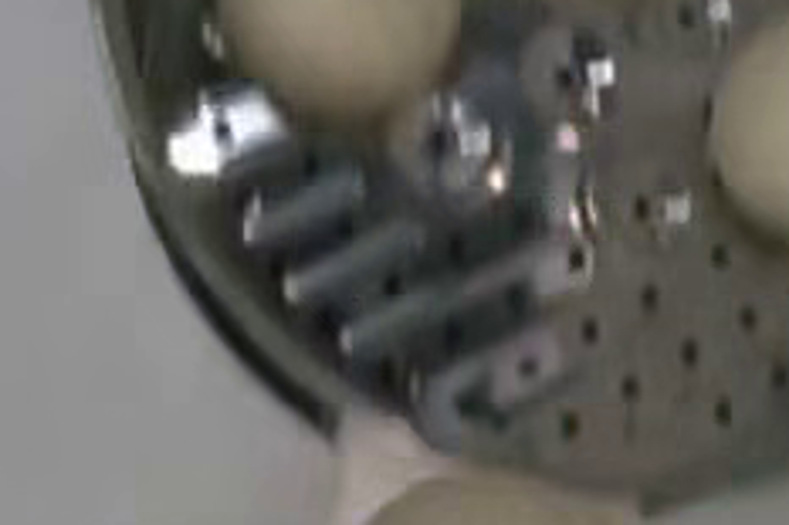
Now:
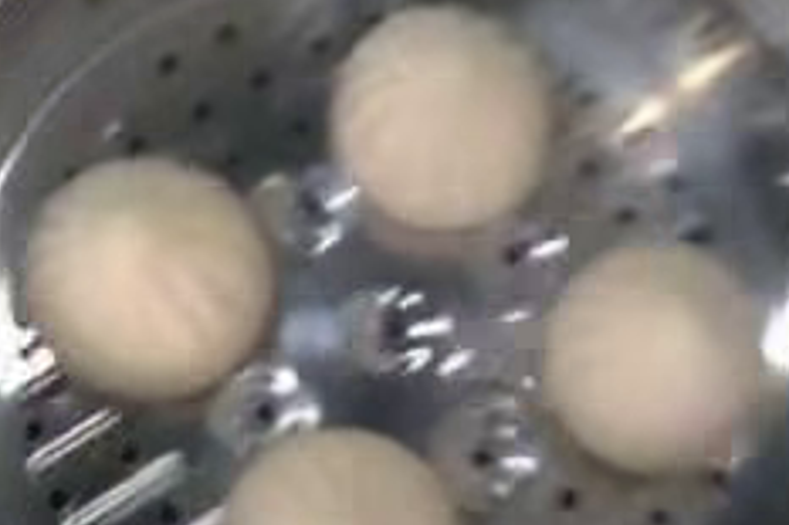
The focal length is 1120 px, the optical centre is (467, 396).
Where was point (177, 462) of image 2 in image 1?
[355, 178]
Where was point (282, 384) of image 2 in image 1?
[458, 115]
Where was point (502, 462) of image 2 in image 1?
[662, 215]
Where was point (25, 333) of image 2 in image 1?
[218, 37]
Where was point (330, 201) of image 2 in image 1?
out of view
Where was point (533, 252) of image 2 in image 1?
[704, 15]
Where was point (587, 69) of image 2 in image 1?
out of view
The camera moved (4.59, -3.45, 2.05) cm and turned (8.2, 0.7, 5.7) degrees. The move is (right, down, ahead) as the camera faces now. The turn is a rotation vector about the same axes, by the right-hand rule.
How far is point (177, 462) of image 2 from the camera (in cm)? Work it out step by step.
Match in image 1: (355, 178)
Lens distortion: small
Without the rotation = (355, 178) rotated by (-8.2, -0.7, -5.7) degrees = (330, 353)
Shift in x = 330 − 177 = 153 px
Pixels from centre = 330 − 467 = -137 px
Depth = (focal length × move right − pixels from centre × move ahead) ÷ shift = (1120 × 4.59 − (-137) × 2.05) ÷ 153 = (5140.8 − (-280.85)) ÷ 153 = 5421.65 ÷ 153 = 35.4 cm
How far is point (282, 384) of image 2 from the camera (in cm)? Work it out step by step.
Match in image 1: (458, 115)
Lens distortion: small
Without the rotation = (458, 115) rotated by (-8.2, -0.7, -5.7) degrees = (425, 283)
Shift in x = 425 − 282 = 143 px
Pixels from centre = 425 − 467 = -42 px
Depth = (focal length × move right − pixels from centre × move ahead) ÷ shift = (1120 × 4.59 − (-42) × 2.05) ÷ 143 = (5140.8 − (-86.1)) ÷ 143 = 5226.9 ÷ 143 = 36.6 cm
